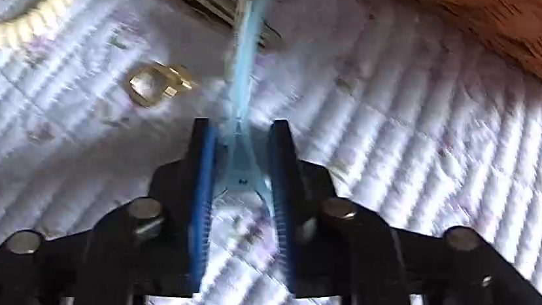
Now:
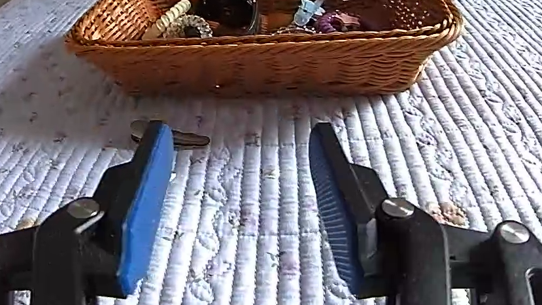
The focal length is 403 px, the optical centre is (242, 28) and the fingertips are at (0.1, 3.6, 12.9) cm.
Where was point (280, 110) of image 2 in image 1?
[417, 41]
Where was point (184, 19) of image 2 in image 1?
out of view
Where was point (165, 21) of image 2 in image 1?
out of view
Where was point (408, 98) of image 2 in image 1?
out of view
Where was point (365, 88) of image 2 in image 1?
out of view
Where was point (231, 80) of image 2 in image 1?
out of view
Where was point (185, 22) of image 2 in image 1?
out of view
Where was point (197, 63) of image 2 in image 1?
out of view
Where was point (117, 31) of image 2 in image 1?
out of view
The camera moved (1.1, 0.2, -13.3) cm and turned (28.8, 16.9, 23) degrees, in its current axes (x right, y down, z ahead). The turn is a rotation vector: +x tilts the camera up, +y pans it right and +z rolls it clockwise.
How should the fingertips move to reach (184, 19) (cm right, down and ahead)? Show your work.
Match in image 1: out of view, so can't triangulate
Estimated depth ≈ 32.2 cm
Right of the camera = (x - centre x) × depth / focal length = (184 - 242) × 32.2 / 403 = -4.6 cm
Down from the camera = (y - centre y) × depth / focal length = (19 - 28) × 32.2 / 403 = -0.7 cm
From the fingertips = (right, down, depth) - fingertips = (-4.6, -0.7, 32.2) - (0.1, 3.6, 12.9) = (-4.7, -4.3, 19.3) cm
Between the fingers? no
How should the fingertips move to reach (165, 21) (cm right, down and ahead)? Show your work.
Match in image 1: out of view, so can't triangulate
Estimated depth ≈ 32.8 cm
Right of the camera ≈ -6.4 cm
Down from the camera ≈ -0.5 cm
From the fingertips = (right, down, depth) - fingertips = (-6.4, -0.5, 32.8) - (0.1, 3.6, 12.9) = (-6.5, -4.1, 19.9) cm
Between the fingers? no
